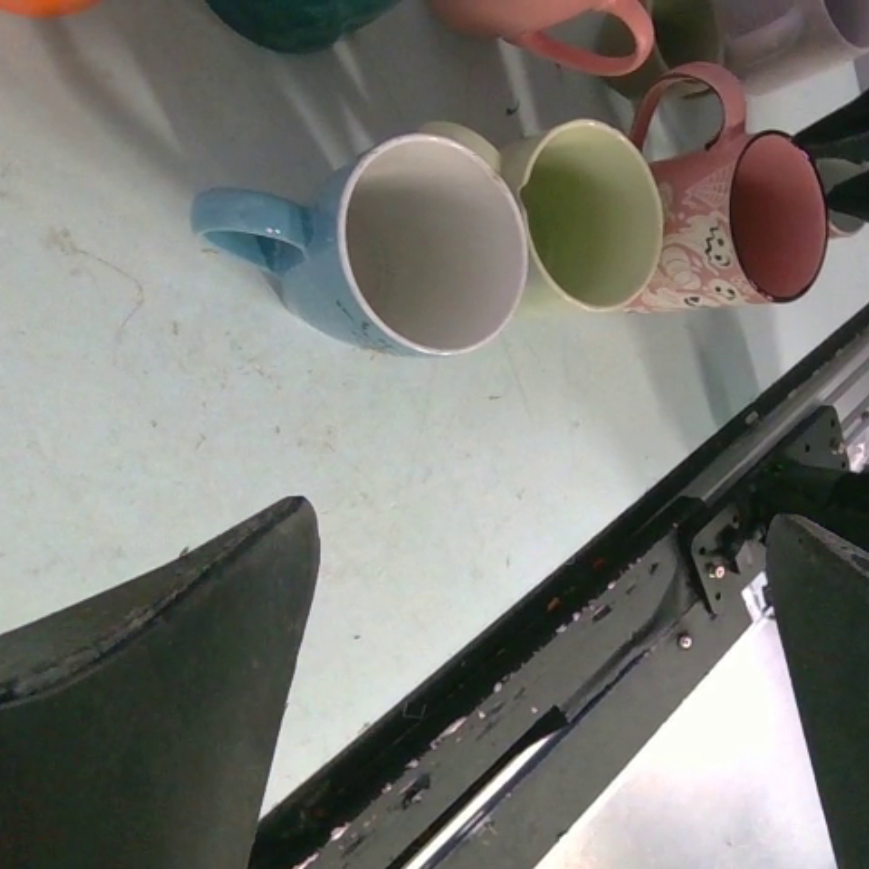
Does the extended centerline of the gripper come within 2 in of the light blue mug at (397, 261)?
No
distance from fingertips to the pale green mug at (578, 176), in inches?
11.5
